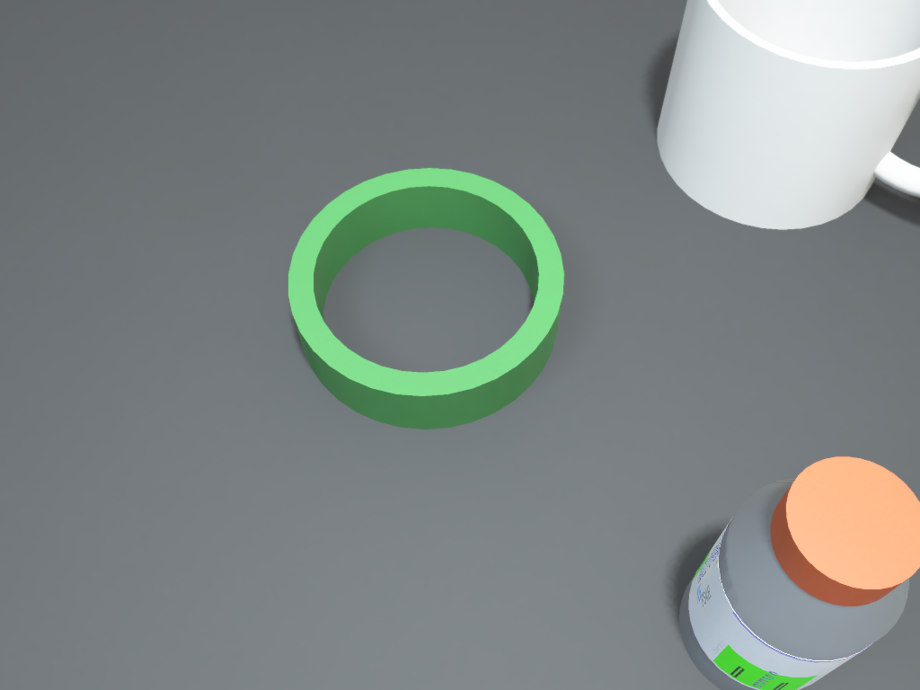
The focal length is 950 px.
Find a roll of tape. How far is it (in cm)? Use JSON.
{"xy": [414, 210], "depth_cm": 35.0}
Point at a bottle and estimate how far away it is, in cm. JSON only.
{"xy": [803, 577], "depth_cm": 20.6}
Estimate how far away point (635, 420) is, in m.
0.317
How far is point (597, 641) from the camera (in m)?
0.280
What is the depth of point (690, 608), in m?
0.268
